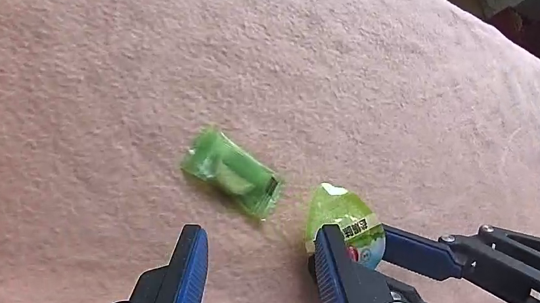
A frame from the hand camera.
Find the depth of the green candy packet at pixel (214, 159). It's about 18.1 centimeters away.
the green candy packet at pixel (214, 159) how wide Close to 2.1 centimeters.
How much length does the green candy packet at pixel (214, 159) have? That's around 4.7 centimeters.
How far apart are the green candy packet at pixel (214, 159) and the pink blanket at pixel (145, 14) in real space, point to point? 8.0 centimeters
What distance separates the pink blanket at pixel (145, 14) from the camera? 18.9 centimeters or so.
